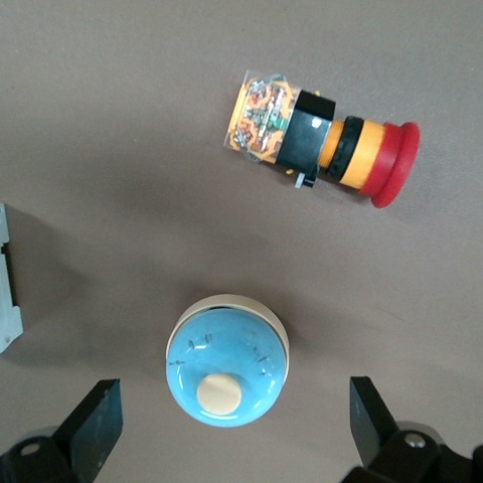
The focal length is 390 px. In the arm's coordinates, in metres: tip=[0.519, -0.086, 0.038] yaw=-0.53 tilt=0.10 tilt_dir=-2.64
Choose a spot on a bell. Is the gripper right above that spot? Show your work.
Bell: at (226, 358)
Going straight down, the gripper lands at: (237, 371)
Offset right in the picture ≈ -0.005 m
Offset up in the picture ≈ 0.005 m
Picture right, in the arm's axes = (cos(yaw), sin(yaw)) = (cos(-0.53), sin(-0.53)) = (0.863, -0.506)
Picture up, in the arm's axes = (-sin(yaw), cos(yaw)) = (0.506, 0.863)
Move = offset right · picture right + offset up · picture up = -0.005 · (0.863, -0.506) + 0.005 · (0.506, 0.863) = (-0.002, 0.007) m
New position = tip + move = (0.519, -0.086) + (-0.002, 0.007) = (0.517, -0.079) m
Distance to move = √((-0.002)² + 0.007²) = 0.007 m
Lined up (within 0.02 m)? 0.007 < 0.02, so yes
